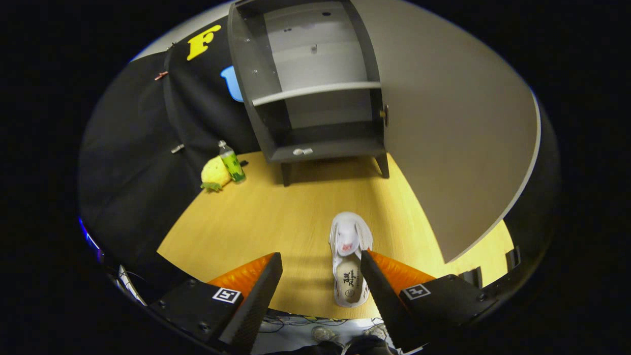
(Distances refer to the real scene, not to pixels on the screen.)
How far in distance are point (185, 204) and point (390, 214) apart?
105.7cm

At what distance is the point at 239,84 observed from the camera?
12.58 inches

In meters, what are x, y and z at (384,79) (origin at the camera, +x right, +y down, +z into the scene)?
(0.144, -0.246, 0.278)

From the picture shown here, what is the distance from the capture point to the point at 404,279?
75 millimetres

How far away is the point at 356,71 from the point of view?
500mm

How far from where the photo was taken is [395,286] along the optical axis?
0.070m

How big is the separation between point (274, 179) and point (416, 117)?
20.17 inches

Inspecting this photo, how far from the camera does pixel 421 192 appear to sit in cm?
22.9

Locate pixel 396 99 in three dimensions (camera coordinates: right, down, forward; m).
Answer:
(0.151, -0.171, 0.255)

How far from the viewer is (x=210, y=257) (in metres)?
0.337

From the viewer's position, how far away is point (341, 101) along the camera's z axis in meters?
0.596

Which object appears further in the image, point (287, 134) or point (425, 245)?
point (287, 134)

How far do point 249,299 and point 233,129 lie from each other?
35.11 inches

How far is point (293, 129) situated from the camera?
68.4cm

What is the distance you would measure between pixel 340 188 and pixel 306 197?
103 mm

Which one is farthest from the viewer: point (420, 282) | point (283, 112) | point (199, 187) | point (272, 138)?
point (199, 187)

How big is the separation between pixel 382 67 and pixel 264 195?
0.533 m

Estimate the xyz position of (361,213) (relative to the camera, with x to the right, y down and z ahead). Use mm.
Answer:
(113, 101, 386)

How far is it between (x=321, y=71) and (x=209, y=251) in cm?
78.8

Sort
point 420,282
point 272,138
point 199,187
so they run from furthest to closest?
point 199,187 → point 272,138 → point 420,282

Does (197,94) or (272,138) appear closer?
(272,138)

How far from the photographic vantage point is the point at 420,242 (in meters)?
0.275

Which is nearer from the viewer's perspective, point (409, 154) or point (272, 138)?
point (409, 154)
